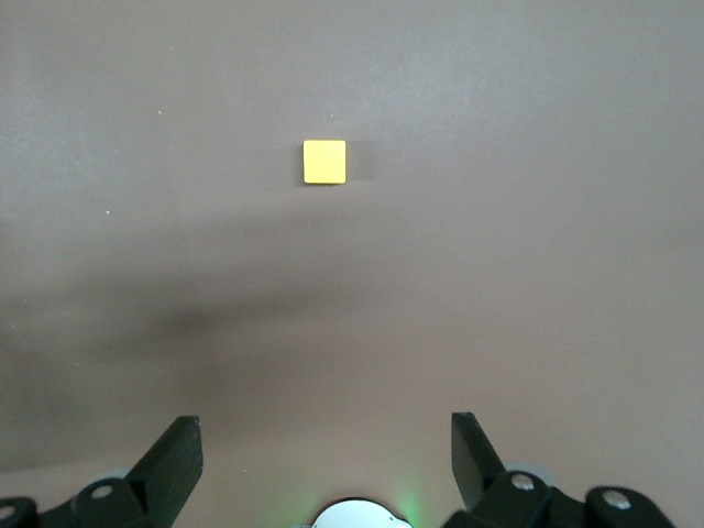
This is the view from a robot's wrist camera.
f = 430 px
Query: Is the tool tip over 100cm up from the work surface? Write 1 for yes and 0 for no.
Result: 0
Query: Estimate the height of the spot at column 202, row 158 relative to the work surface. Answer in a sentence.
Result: Its height is 0.0cm.
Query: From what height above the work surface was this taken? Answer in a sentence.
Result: It's 56.6cm up.
